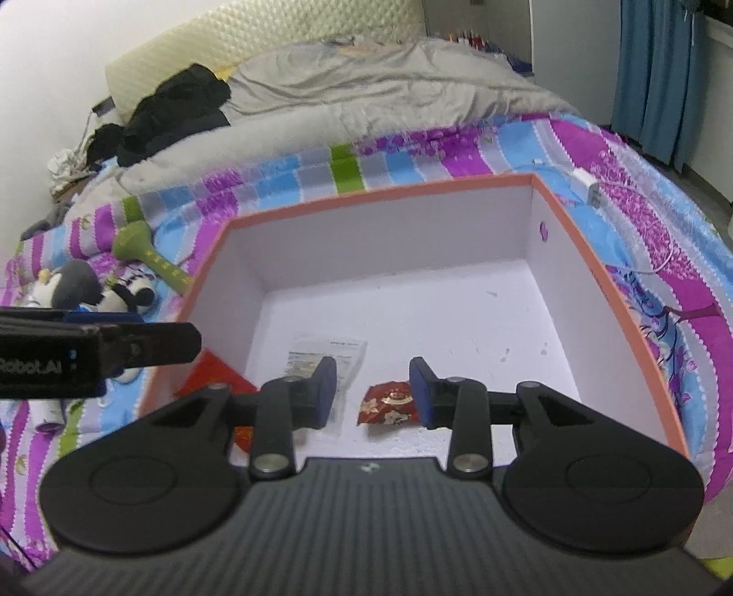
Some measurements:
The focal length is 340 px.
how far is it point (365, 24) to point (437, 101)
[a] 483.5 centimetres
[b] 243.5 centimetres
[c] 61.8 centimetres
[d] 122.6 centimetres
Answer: [d]
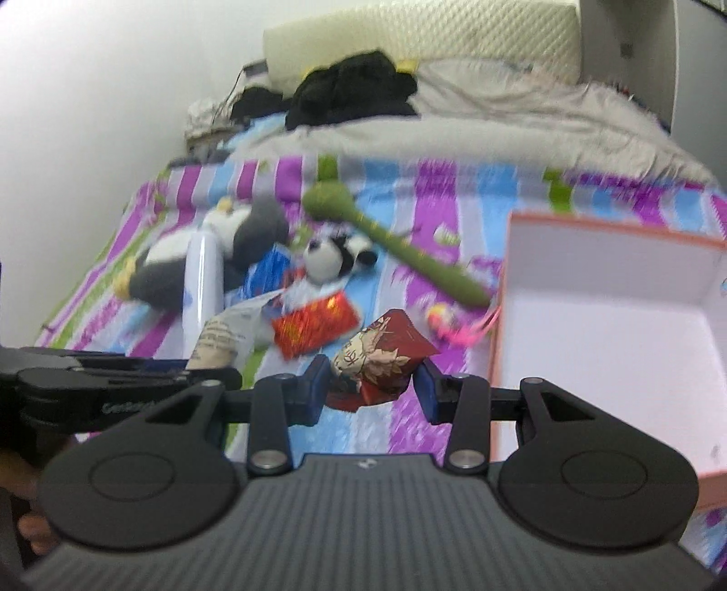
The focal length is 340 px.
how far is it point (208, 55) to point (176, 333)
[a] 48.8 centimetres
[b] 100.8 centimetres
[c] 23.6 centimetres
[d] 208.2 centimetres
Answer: [d]
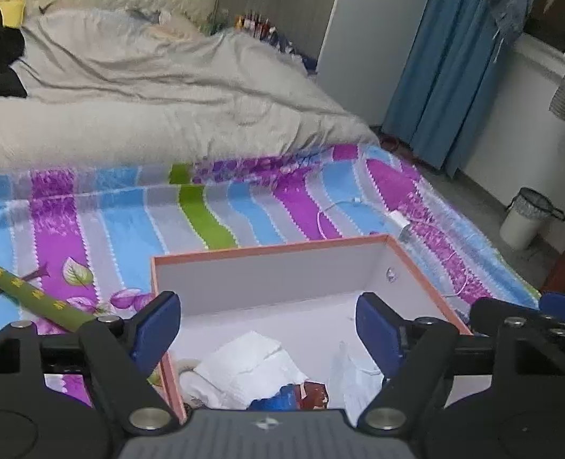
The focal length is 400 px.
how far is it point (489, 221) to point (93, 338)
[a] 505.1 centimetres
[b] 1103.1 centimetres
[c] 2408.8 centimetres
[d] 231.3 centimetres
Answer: [d]
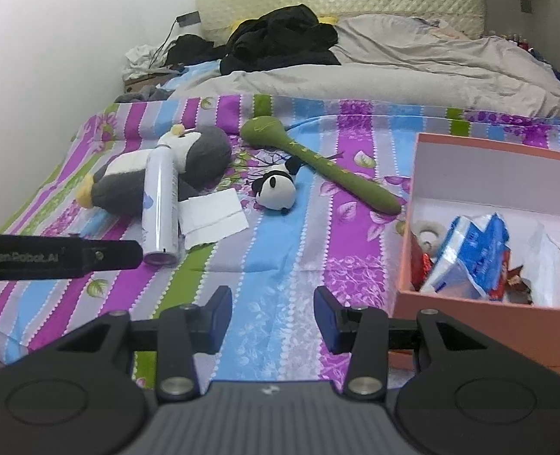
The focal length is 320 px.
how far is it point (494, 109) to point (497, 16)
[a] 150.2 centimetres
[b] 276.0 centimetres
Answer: [a]
